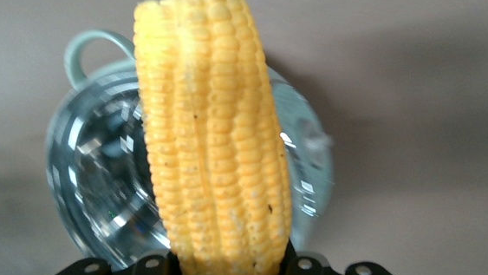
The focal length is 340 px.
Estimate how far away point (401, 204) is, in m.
0.360
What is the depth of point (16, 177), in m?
0.531
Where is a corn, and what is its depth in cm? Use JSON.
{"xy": [218, 160], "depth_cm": 11.1}
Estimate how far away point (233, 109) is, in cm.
10.9
